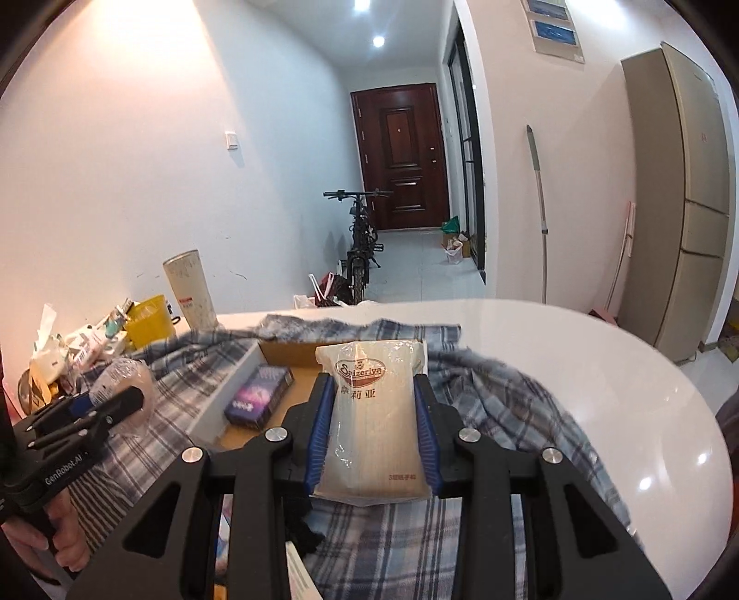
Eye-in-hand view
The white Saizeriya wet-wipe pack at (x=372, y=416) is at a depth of 10.7 cm.
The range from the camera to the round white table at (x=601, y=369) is 28.9 cm.
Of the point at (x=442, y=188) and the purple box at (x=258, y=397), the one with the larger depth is the point at (x=442, y=188).
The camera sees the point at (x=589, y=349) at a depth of 33.0 cm.
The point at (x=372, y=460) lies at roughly 9.6 cm from the camera.
